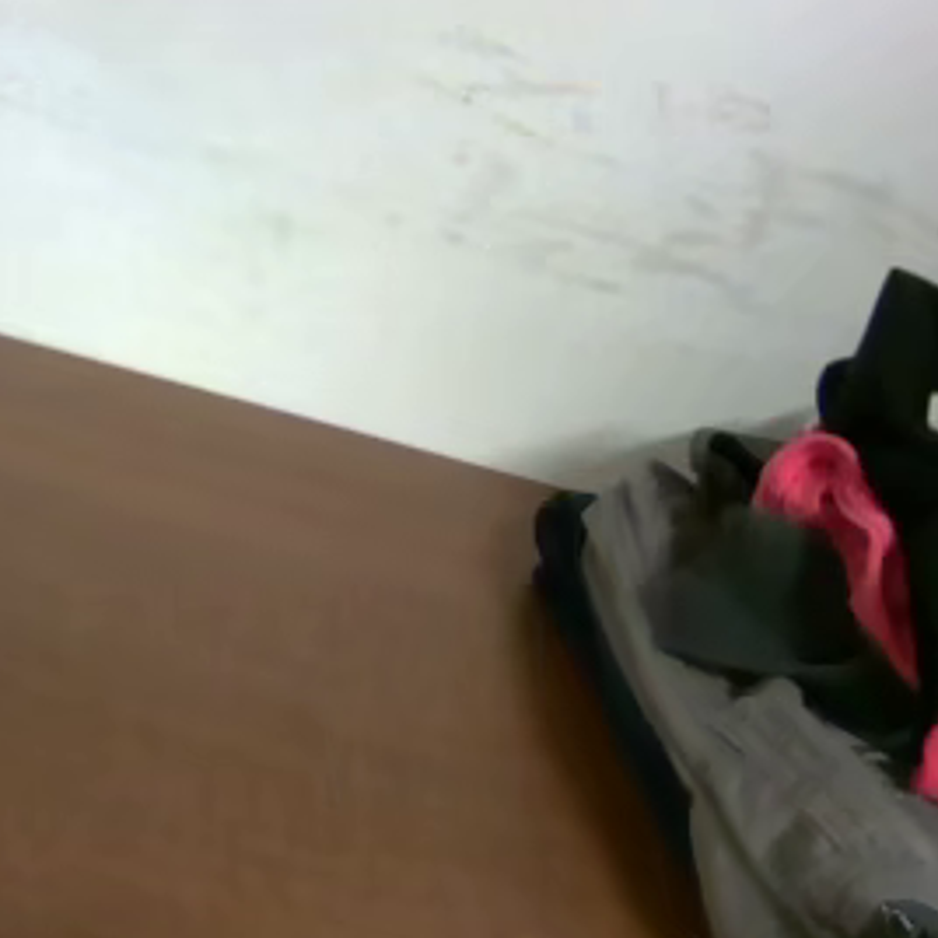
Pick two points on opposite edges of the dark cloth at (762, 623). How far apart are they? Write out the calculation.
Real span ≈ 5.5 cm
Edge pixels: (692, 664), (844, 577)
Span in pixels = sqrt((844 - 692)^2 + (664 - 577)^2) = 175 px
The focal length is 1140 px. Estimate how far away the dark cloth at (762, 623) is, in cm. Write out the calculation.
Depth = focal length * real span / span in pixels = 1140 * 5.5 / 175 = 35.8 cm
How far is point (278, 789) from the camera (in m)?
0.364
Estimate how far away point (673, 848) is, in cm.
37.3
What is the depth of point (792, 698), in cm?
35.1
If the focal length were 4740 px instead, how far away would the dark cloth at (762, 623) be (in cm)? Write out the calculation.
Depth = focal length * real span / span in pixels = 4740 * 5.5 / 175 = 149.0 cm
